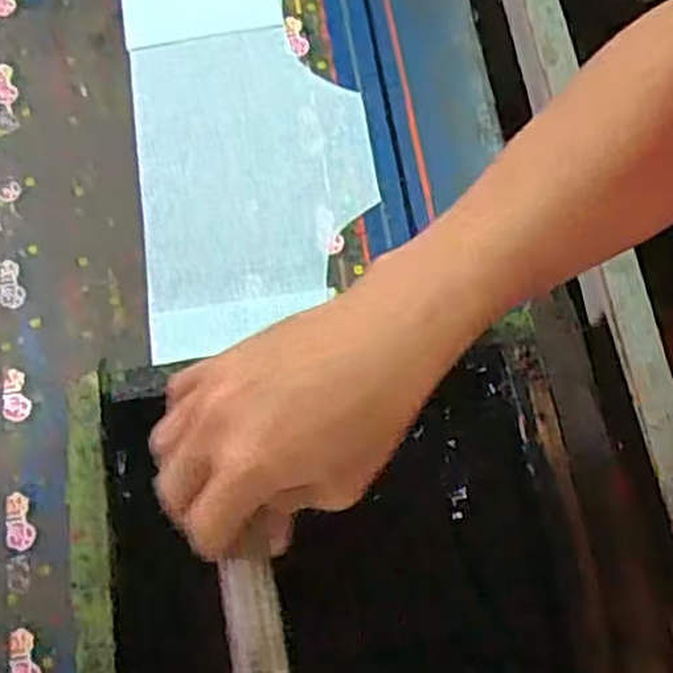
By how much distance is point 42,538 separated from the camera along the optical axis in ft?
1.61

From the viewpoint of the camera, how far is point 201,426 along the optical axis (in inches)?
13.71

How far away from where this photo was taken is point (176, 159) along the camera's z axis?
0.56 meters

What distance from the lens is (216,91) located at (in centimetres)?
57.9

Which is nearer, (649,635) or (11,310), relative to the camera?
(649,635)

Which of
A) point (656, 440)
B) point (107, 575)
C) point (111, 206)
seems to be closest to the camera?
point (107, 575)

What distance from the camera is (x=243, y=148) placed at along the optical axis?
565 mm

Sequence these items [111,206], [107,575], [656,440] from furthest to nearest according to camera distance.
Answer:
[111,206] → [656,440] → [107,575]

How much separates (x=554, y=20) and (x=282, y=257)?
273mm

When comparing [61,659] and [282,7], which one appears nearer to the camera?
[61,659]

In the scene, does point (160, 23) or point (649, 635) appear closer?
point (649, 635)

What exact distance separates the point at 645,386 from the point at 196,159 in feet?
1.05

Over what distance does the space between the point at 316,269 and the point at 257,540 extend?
0.21 m

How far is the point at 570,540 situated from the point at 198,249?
0.28 metres

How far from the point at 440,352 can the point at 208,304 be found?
216mm

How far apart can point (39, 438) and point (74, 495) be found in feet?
0.24

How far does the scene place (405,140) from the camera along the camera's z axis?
56.8 centimetres

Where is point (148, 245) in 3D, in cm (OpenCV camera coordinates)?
(-11.8, -5.7, 54.6)

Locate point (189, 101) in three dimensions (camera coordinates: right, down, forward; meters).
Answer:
(-0.097, -0.156, 0.576)

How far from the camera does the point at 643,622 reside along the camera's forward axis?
449 mm

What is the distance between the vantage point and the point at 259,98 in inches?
22.71

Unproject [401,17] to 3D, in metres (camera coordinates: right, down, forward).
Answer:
(0.047, -0.227, 0.612)

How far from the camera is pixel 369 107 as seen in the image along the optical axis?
579mm
